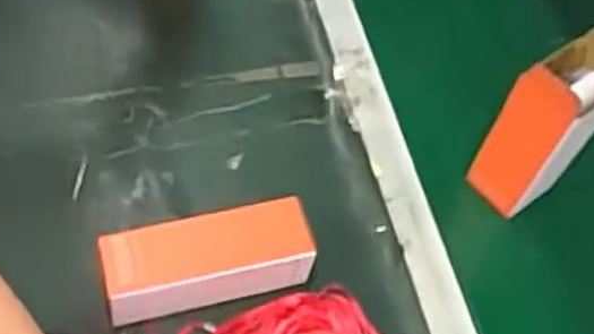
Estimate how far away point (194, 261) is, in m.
0.71
